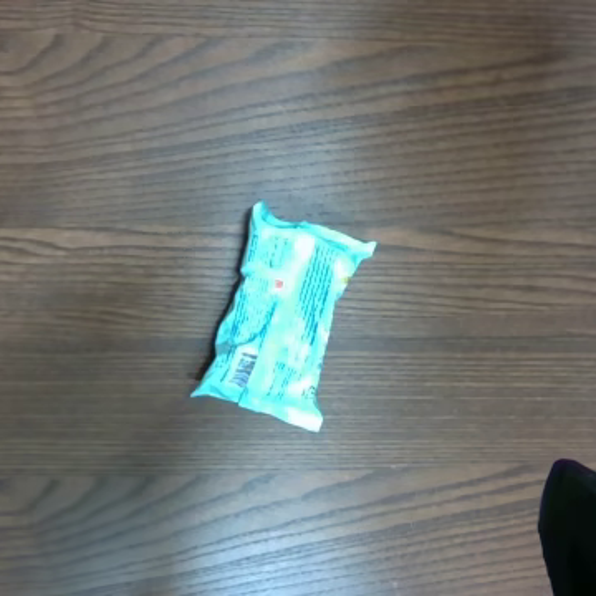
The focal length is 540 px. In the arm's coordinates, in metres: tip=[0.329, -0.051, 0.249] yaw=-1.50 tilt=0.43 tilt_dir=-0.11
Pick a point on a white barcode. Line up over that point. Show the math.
White barcode: pixel (245, 363)
Where the gripper would land: (214, 341)
Offset right in the picture ≈ 0.019 m
Offset up in the picture ≈ -0.012 m
Picture right, in the arm's axes = (cos(yaw), sin(yaw)) = (cos(-1.50), sin(-1.50)) = (0.071, -0.997)
Picture up, in the arm's axes = (-sin(yaw), cos(yaw)) = (0.997, 0.071)
Move = offset right × picture right + offset up × picture up = 0.019 × (0.071, -0.997) + (-0.012) × (0.997, 0.071) = (-0.011, -0.020) m
New position = tip + move = (0.329, -0.051) + (-0.011, -0.020) = (0.318, -0.071) m
Distance to move = √((-0.011)² + (-0.020)²) = 0.023 m
Lined up already (within 0.02 m)? 0.023 ≥ 0.02, so no
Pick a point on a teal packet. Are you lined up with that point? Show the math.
Teal packet: pixel (302, 259)
Where the gripper would land: (214, 341)
Offset right in the picture ≈ 0.052 m
Offset up in the picture ≈ 0.051 m
Picture right, in the arm's axes = (cos(yaw), sin(yaw)) = (cos(-1.50), sin(-1.50)) = (0.071, -0.997)
Picture up, in the arm's axes = (-sin(yaw), cos(yaw)) = (0.997, 0.071)
Move = offset right × picture right + offset up × picture up = 0.052 × (0.071, -0.997) + 0.051 × (0.997, 0.071) = (0.055, -0.048) m
New position = tip + move = (0.329, -0.051) + (0.055, -0.048) = (0.384, -0.099) m
Distance to move = √(0.055² + (-0.048)²) = 0.073 m
Lined up (within 0.02 m)? 0.073 ≥ 0.02, so no
